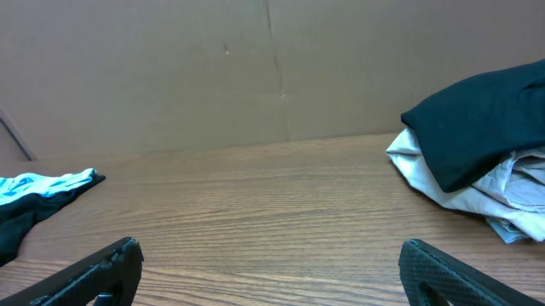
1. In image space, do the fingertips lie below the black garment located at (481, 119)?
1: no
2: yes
2
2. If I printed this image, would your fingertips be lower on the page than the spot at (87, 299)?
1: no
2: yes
1
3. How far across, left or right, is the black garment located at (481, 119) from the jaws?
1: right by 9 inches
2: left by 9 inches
1
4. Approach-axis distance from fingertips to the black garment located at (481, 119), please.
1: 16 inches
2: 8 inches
2
